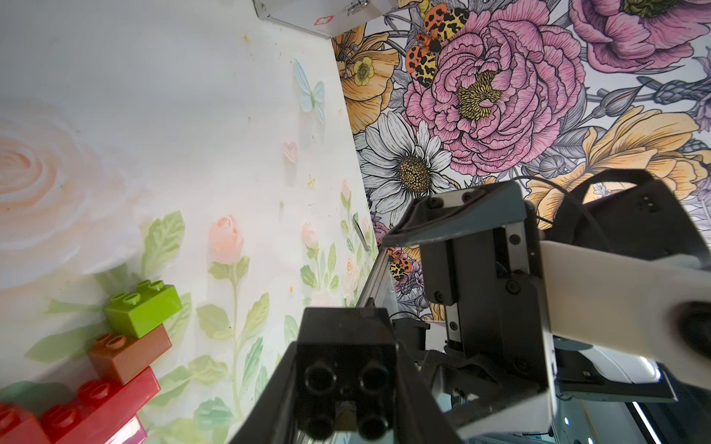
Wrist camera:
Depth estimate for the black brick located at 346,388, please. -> 7.3 centimeters
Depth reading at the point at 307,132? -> 45.0 centimeters
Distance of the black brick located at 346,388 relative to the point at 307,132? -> 42.6 centimeters
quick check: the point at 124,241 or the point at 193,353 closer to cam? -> the point at 124,241
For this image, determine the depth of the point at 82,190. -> 17.3 centimeters
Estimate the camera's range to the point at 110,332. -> 17.9 centimeters
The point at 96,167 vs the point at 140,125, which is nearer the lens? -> the point at 96,167
